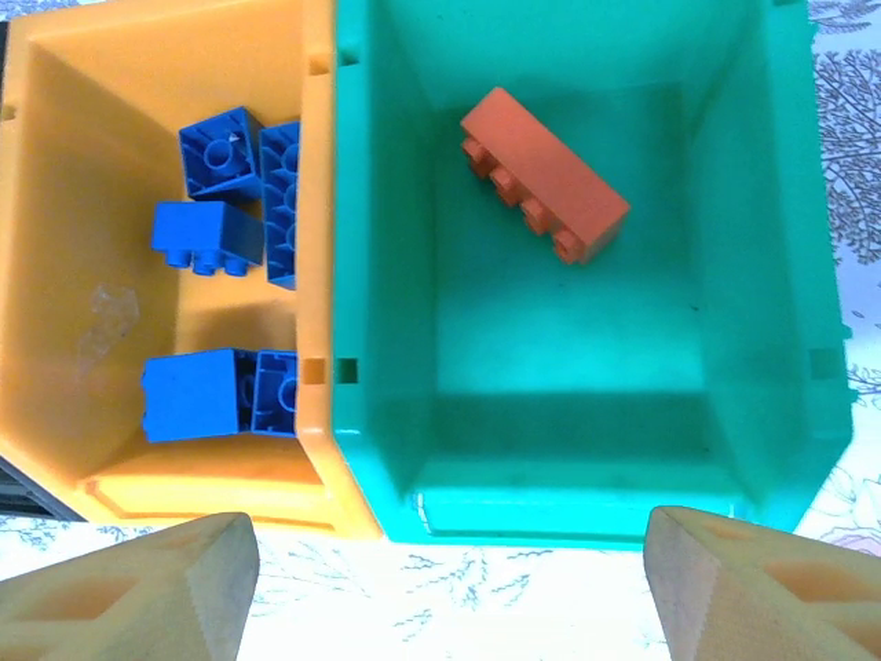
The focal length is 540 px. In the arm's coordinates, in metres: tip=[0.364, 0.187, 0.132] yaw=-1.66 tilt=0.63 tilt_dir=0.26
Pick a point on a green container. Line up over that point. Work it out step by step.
Green container: pixel (372, 207)
Spot straight below the gripper: (507, 481)
Error right in the image ≈ -0.029 m
Error up in the image ≈ 0.078 m
Image right, in the arm's axes = (cos(yaw), sin(yaw)) = (cos(-1.66), sin(-1.66)) = (-0.089, -0.996)
Image up, in the arm's axes = (-sin(yaw), cos(yaw)) = (0.996, -0.089)
Move = error right · image right + error up · image up = -0.029 · (-0.089, -0.996) + 0.078 · (0.996, -0.089) = (0.080, 0.022) m
Goal = tip + move = (0.364, 0.187) + (0.080, 0.022) = (0.444, 0.209) m
Length of the move = √(0.080² + 0.022²) = 0.083 m
Lined up to begin with (within 0.02 m)? 0.083 ≥ 0.02, so no
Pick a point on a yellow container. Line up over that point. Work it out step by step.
Yellow container: pixel (310, 276)
Spot straight below the gripper: (507, 481)
Error right in the image ≈ -0.046 m
Error up in the image ≈ 0.059 m
Image right, in the arm's axes = (cos(yaw), sin(yaw)) = (cos(-1.66), sin(-1.66)) = (-0.089, -0.996)
Image up, in the arm's axes = (-sin(yaw), cos(yaw)) = (0.996, -0.089)
Move = error right · image right + error up · image up = -0.046 · (-0.089, -0.996) + 0.059 · (0.996, -0.089) = (0.063, 0.041) m
Goal = tip + move = (0.364, 0.187) + (0.063, 0.041) = (0.427, 0.228) m
Length of the move = √(0.063² + 0.041²) = 0.075 m
Lined up to begin with (within 0.02 m)? 0.075 ≥ 0.02, so no
